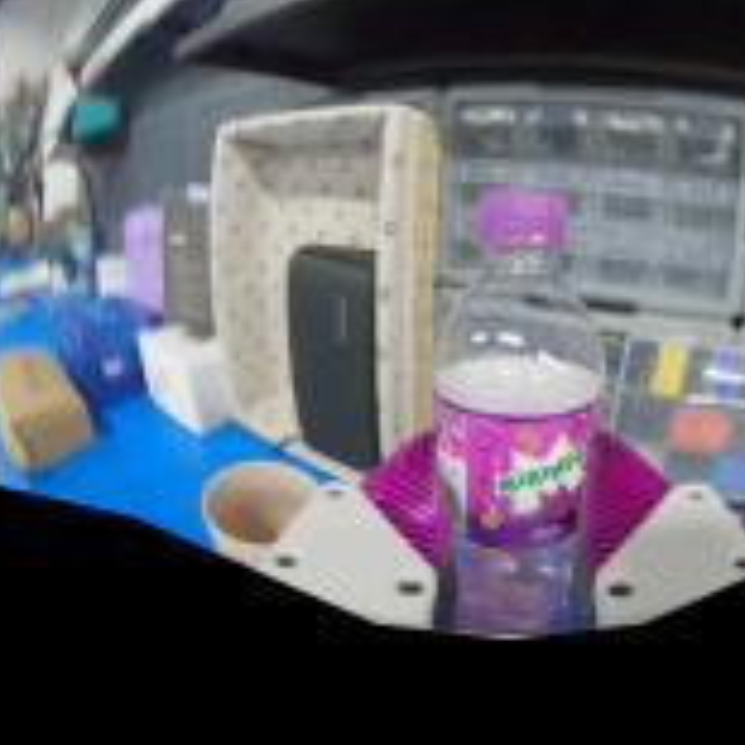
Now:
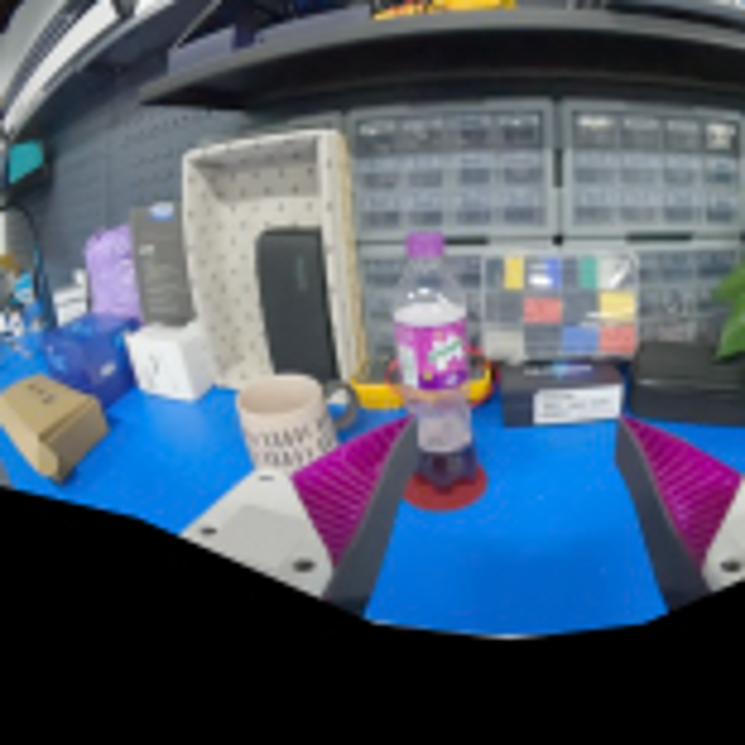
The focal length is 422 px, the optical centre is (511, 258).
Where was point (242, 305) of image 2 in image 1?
[282, 330]
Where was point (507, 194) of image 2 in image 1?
[676, 242]
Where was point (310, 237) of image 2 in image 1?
[360, 268]
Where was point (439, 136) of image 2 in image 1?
[582, 140]
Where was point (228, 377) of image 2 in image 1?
[252, 413]
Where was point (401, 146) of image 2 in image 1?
[522, 147]
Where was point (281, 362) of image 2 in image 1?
[309, 424]
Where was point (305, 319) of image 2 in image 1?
[343, 381]
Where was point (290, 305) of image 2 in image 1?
[325, 357]
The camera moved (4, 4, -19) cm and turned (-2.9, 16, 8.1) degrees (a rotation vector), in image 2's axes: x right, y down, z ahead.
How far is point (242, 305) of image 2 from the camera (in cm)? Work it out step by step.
Match in image 1: (282, 330)
Lens distortion: too large to triangulate
Estimated depth ≈ 55.2 cm
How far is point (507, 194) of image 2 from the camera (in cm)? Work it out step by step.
Match in image 1: (676, 242)
Lens distortion: too large to triangulate
Estimated depth ≈ 53.9 cm
